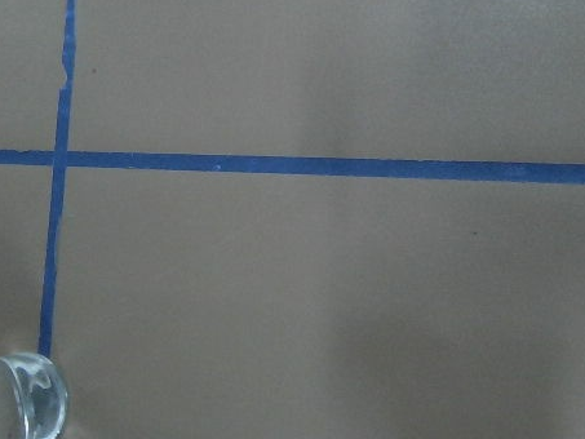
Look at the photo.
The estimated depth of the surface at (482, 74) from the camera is 0.307 meters.
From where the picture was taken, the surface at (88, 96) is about 0.388 meters away.
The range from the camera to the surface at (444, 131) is 0.313 meters.
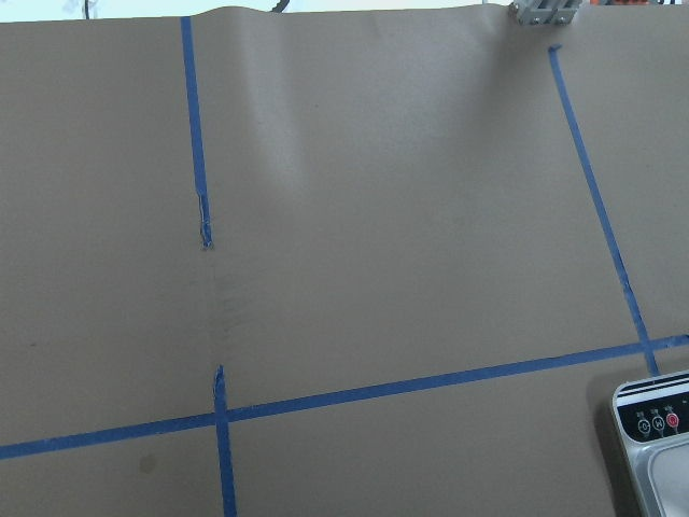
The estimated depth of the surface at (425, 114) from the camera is 0.525 meters.
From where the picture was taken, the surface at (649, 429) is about 0.438 meters away.
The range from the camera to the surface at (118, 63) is 0.494 meters.
